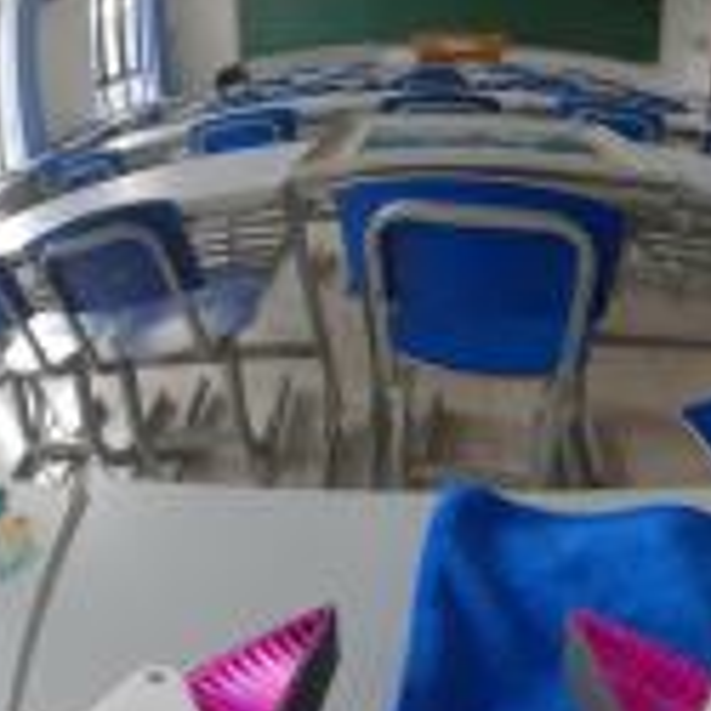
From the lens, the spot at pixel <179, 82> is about 595.7 cm away.
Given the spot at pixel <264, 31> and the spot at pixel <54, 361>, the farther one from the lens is the spot at pixel <264, 31>.
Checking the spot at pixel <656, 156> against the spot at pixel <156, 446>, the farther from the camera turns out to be the spot at pixel <156, 446>.
